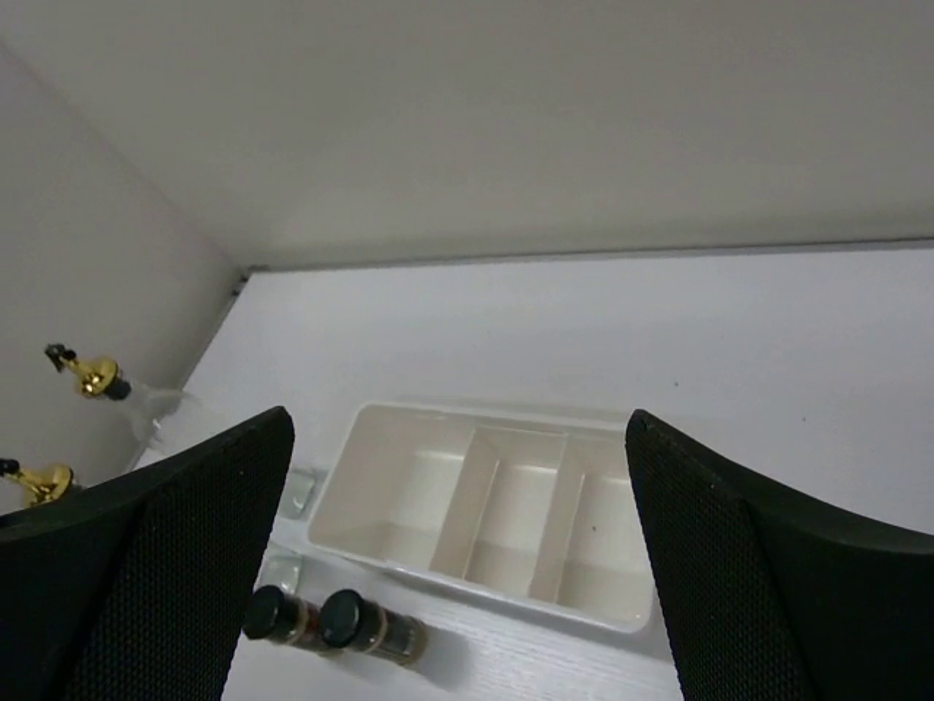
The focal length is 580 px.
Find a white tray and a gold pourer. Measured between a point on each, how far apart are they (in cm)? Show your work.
White tray: at (493, 507), depth ≈ 53.2 cm
Gold pourer: at (44, 485), depth ≈ 38.7 cm
Offset across the image ≈ 31.6 cm
Depth offset = 53.2 - 38.7 = 14.5 cm
Total distance = √(offset across the image² + depth offset²) = √(31.6² + 14.5²) = 34.8 cm
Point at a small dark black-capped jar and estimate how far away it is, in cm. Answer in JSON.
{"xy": [358, 624], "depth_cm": 41.2}
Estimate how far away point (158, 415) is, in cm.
48.0
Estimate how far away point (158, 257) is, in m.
0.87
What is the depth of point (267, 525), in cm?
13.2
